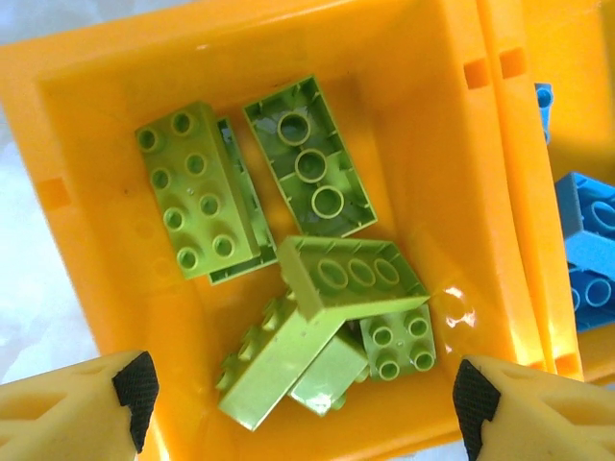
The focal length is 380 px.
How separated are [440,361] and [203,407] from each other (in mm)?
104

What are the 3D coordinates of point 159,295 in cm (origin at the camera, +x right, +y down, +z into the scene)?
(-4.8, 2.1, 12.7)

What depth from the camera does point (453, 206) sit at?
12.2 cm

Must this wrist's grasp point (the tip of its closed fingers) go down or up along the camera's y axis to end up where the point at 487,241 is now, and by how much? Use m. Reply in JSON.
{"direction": "up", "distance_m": 0.032}

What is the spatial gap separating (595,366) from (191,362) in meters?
0.16

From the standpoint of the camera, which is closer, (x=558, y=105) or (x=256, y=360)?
(x=256, y=360)

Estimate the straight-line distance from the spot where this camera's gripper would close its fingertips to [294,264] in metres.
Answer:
0.04

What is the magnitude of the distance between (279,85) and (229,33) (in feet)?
0.18

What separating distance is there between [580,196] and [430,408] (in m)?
0.11

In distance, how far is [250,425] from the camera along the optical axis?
0.15m

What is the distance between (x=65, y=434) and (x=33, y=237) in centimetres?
13.6

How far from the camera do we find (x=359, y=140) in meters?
0.17

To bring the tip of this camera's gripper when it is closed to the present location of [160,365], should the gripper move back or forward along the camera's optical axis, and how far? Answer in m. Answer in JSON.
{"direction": "forward", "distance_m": 0.020}

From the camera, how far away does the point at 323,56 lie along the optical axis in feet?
0.43

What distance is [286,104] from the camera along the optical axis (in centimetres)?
14.9

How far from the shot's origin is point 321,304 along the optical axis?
0.402 ft

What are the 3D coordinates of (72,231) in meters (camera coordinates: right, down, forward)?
(-0.057, 0.000, 0.093)

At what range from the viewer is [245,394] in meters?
0.15

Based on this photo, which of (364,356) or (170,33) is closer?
(170,33)

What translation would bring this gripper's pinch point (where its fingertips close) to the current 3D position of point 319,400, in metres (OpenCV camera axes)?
(0.007, 0.034, 0.062)

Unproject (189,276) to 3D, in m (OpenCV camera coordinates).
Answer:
(-0.043, 0.016, 0.147)

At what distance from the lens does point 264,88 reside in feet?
0.48

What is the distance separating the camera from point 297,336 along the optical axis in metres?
0.15

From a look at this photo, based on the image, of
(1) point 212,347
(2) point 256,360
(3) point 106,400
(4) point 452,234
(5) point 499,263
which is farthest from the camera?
(1) point 212,347

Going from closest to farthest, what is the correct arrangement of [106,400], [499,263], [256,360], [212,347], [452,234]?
[106,400]
[499,263]
[452,234]
[256,360]
[212,347]

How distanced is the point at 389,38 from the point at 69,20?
132 millimetres

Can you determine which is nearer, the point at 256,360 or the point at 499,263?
the point at 499,263
